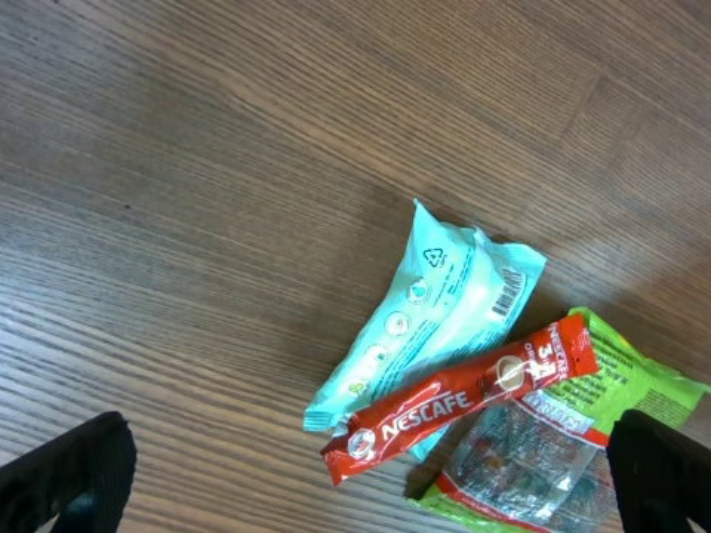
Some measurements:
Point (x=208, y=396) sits 252 mm from the camera.
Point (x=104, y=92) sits 203 mm from the camera.
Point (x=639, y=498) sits 83 mm from the camera.
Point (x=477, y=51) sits 227 mm from the camera.
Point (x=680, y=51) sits 247 mm from the camera.
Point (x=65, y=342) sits 230 mm from the camera.
